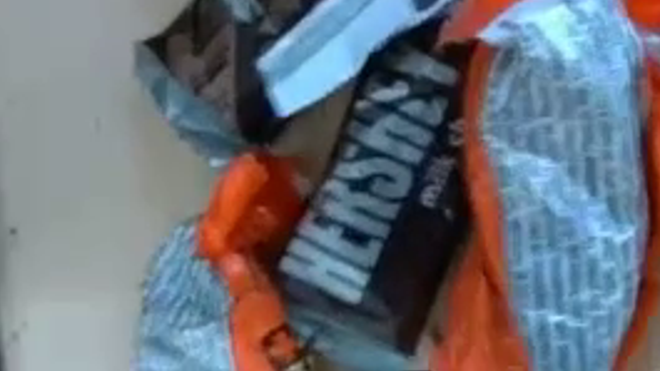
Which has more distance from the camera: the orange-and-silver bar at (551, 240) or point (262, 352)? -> Point (262, 352)
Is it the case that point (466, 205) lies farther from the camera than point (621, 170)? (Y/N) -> Y
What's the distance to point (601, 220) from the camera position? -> 10 cm
